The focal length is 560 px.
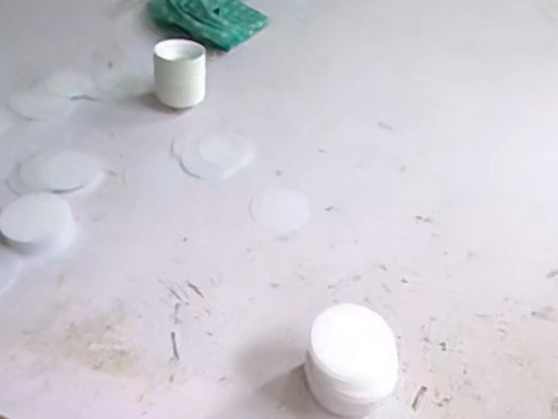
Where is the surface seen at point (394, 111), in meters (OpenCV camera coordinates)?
(0.153, -0.130, 0.748)

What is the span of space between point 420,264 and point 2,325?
0.372m

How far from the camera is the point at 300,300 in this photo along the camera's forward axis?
497 mm

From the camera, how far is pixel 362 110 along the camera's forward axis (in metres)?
0.745

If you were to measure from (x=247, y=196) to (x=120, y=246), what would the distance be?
140 millimetres

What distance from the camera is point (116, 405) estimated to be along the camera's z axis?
1.356 feet

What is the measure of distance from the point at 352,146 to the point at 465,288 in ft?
0.751

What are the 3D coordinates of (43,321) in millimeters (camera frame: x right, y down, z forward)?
(-191, 91, 456)

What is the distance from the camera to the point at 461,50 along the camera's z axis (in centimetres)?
87.3

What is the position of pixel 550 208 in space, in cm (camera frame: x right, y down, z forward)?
(29.9, -0.1, 61.8)

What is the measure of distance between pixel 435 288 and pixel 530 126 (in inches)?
13.22

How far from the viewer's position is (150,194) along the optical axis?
22.58 inches

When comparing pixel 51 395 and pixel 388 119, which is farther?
pixel 388 119

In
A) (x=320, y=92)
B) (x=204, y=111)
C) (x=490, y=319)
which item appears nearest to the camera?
(x=490, y=319)

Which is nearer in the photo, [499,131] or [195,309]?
[195,309]

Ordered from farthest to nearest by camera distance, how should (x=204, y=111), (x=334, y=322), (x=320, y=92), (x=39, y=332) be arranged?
1. (x=320, y=92)
2. (x=204, y=111)
3. (x=39, y=332)
4. (x=334, y=322)

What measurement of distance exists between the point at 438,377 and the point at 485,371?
0.043m

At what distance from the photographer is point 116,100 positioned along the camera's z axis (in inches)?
27.05

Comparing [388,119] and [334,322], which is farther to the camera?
[388,119]

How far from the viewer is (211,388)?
1.418 ft

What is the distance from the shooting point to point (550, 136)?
721mm

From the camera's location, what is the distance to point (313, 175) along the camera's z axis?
62.5 cm

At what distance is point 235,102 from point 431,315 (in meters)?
0.359
